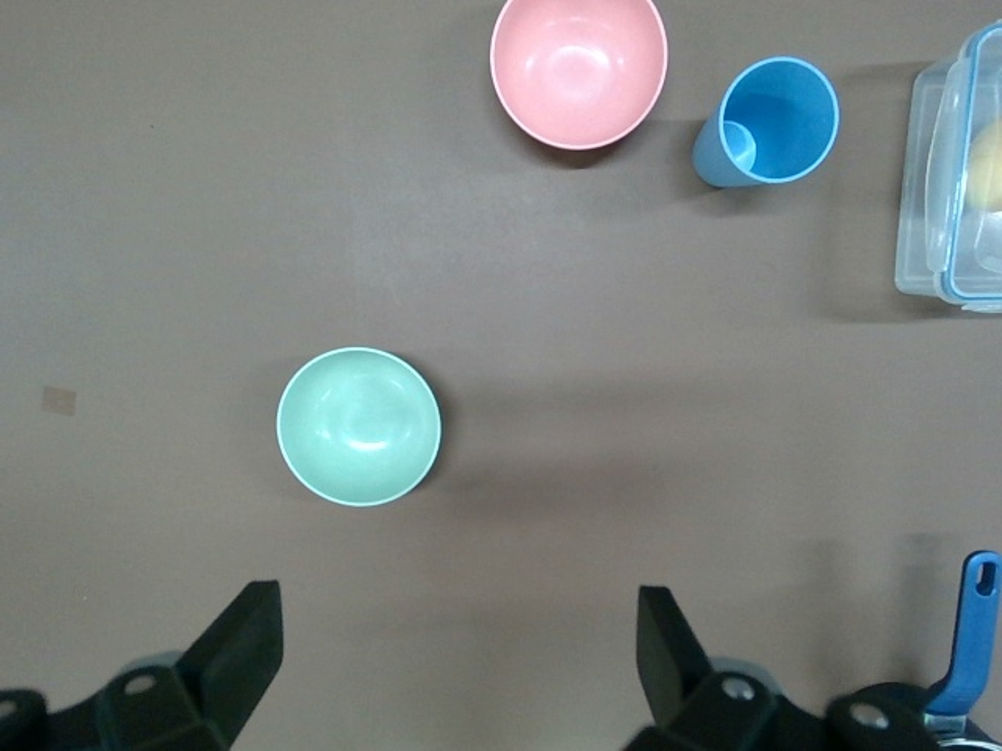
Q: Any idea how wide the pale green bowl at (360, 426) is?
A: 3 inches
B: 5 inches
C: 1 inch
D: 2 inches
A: B
